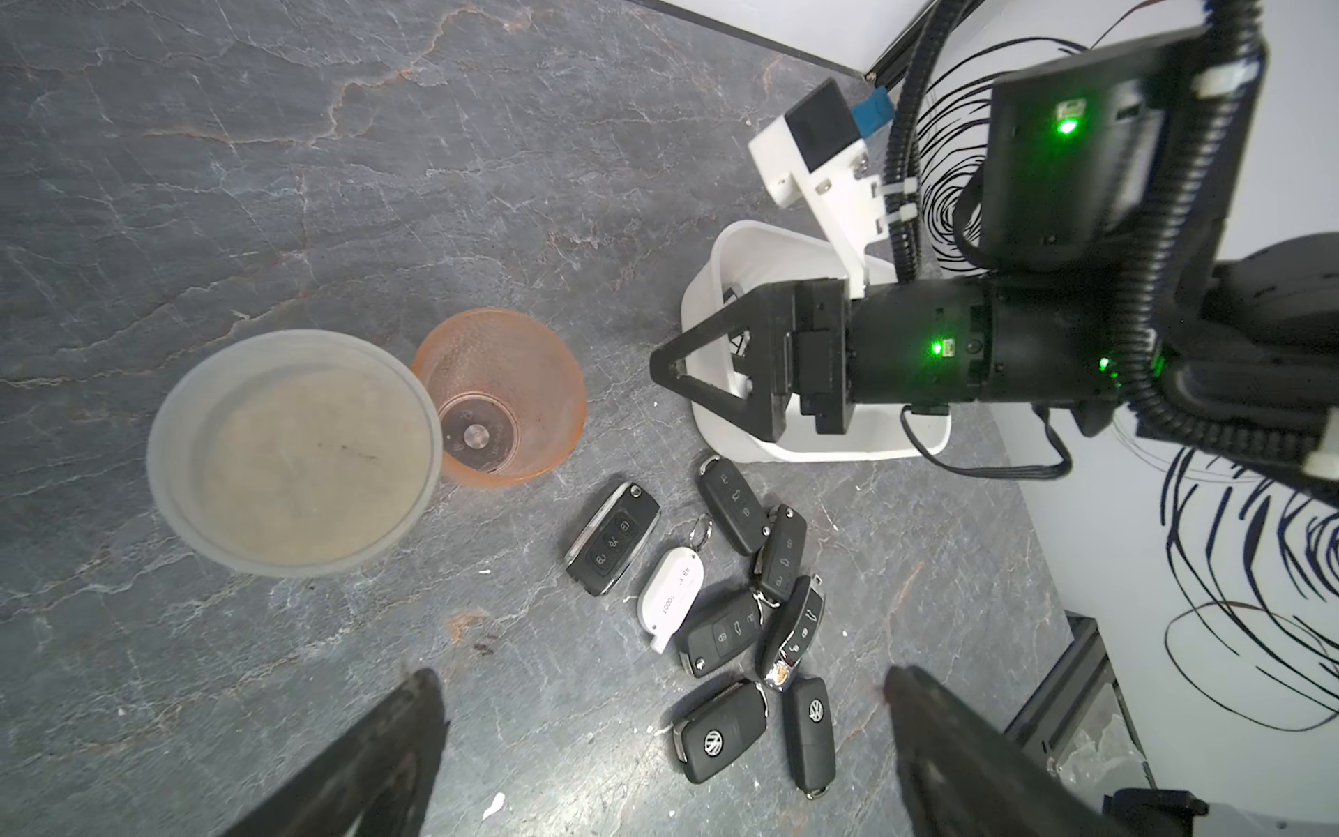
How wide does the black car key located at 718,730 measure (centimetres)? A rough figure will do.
4 centimetres, roughly.
